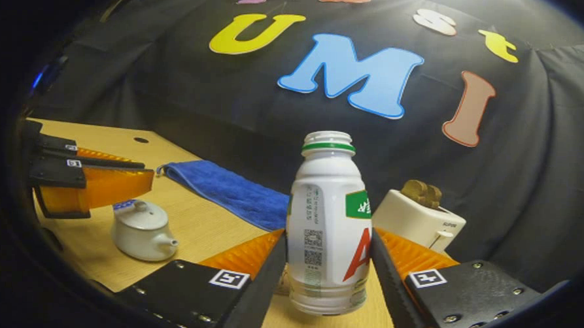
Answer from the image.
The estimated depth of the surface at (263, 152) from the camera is 25.5 in.
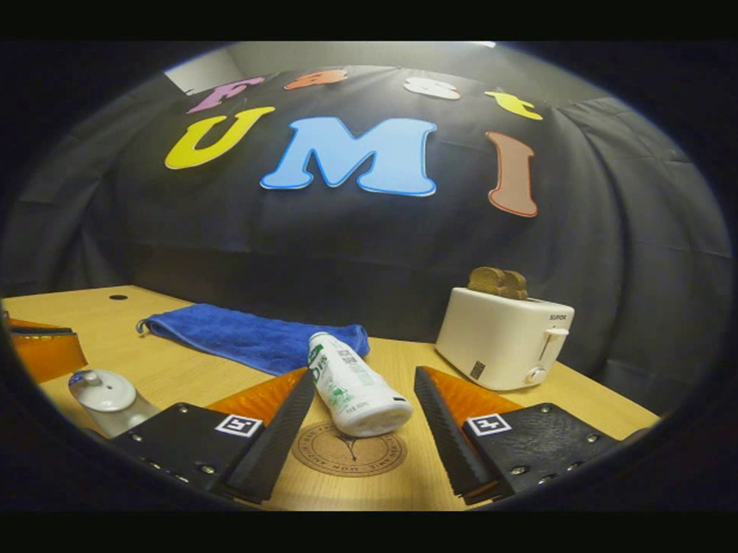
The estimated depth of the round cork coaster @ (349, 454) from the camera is 5.5 in.
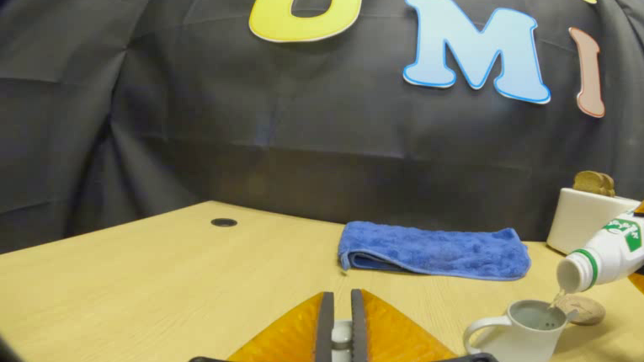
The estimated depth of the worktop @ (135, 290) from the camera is 9.6 in.
